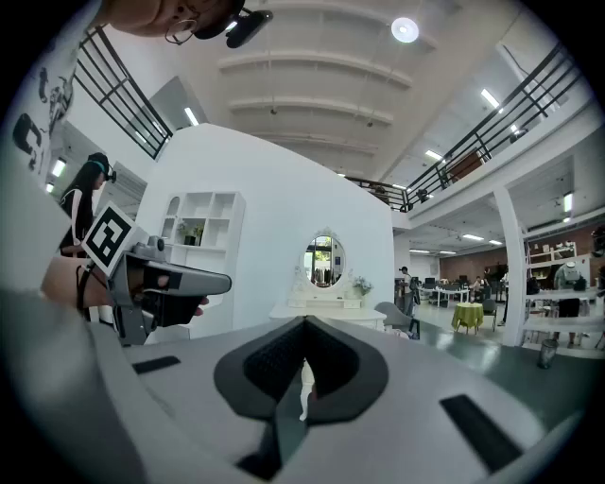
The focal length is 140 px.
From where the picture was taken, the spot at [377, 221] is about 1.60 m away.
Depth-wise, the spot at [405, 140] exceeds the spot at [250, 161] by 0.80 m.
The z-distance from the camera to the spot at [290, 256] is 1.37 m.
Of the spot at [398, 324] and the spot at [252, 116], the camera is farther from the spot at [252, 116].
